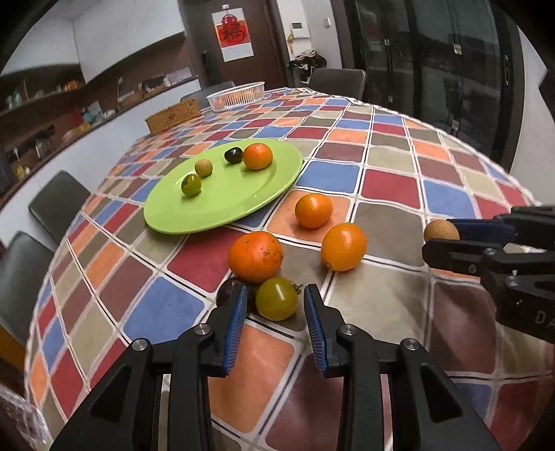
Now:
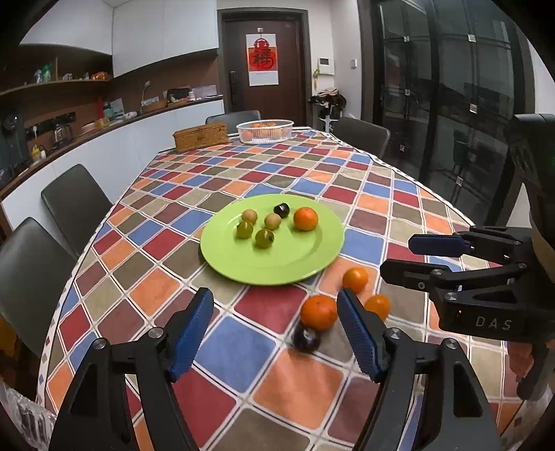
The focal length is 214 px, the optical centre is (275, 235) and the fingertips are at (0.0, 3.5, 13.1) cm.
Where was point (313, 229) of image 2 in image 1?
[268, 166]
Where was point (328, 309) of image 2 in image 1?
[261, 248]
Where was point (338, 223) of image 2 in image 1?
[297, 155]
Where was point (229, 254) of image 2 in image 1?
[169, 209]
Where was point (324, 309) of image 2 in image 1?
[255, 249]
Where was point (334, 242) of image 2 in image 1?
[288, 172]
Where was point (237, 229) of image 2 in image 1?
[183, 183]
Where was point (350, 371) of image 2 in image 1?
[306, 345]
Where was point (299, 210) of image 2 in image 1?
[248, 148]
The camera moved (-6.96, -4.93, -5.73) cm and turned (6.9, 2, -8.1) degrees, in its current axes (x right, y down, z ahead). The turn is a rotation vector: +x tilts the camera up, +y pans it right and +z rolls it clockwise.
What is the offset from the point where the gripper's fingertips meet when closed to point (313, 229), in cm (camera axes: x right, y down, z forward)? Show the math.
Same point in image 1: (268, 166)
Lens distortion: small
Corrected for the turn = (268, 166) rotated by (-6.9, -2, 8.1) degrees = (269, 193)
Disparity in x = 269 - 313 = -44 px
Pixels from centre = 269 - 275 = -6 px
Depth = (focal length * move right - pixels from centre * move ahead) / disparity = (214 * (-6.96) - (-6) * (-5.73)) / (-44) = (-1489.44 - 34.38) / (-44) = -1523.82 / (-44) = 34.6 cm
Right of the camera ~ 6.3 cm
Down from the camera ~ -1.1 cm
Offset = (right, down, depth) - fingertips = (6.3, -1.1, 34.6) - (0.0, 3.5, 13.1) = (6.3, -4.6, 21.5) cm
If I closed now, would that point be between the fingertips? no
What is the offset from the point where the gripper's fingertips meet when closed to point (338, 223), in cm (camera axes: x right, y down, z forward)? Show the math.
Same point in image 1: (297, 155)
Lens distortion: small
Corrected for the turn = (297, 155) rotated by (-6.9, -2, 8.1) degrees = (298, 187)
Disparity in x = 298 - 338 = -40 px
Pixels from centre = 298 - 275 = 23 px
Depth = (focal length * move right - pixels from centre * move ahead) / disparity = (214 * (-6.96) - 23 * (-5.73)) / (-40) = (-1489.44 - (-131.79)) / (-40) = -1357.65 / (-40) = 33.9 cm
Right of the camera ~ 10.3 cm
Down from the camera ~ -2.1 cm
Offset = (right, down, depth) - fingertips = (10.3, -2.1, 33.9) - (0.0, 3.5, 13.1) = (10.3, -5.6, 20.8) cm
If I closed now, would that point be between the fingertips? no
